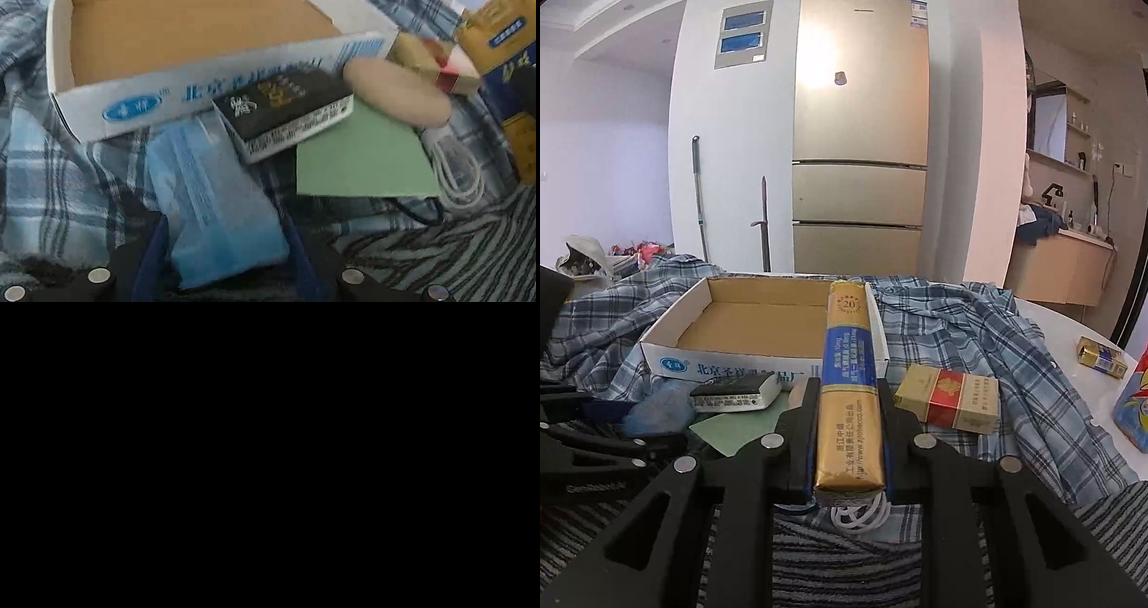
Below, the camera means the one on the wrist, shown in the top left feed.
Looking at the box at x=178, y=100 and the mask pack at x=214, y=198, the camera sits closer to the mask pack.
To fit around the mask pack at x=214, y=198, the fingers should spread four centimetres.
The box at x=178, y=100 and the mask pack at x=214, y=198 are seven centimetres apart.
